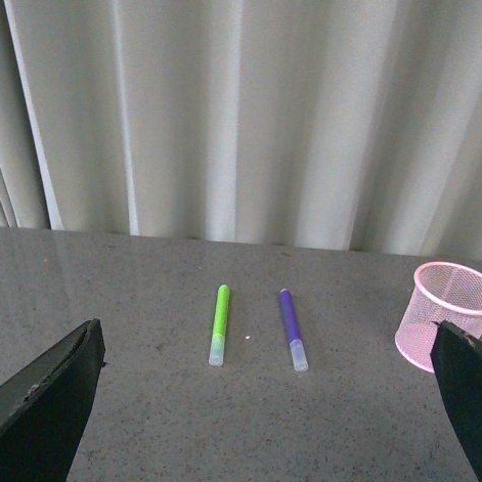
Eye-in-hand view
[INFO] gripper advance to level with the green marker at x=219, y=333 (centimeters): 29.1
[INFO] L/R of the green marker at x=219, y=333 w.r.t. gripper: left
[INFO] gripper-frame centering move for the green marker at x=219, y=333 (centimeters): 1.7 to the left, then 25.3 down
